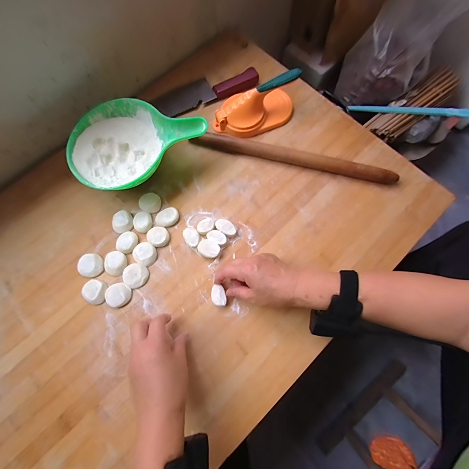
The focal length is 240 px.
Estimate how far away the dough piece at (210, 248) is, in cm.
41.6
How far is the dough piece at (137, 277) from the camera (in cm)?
40.7
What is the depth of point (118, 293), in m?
0.391
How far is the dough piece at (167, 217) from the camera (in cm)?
43.5
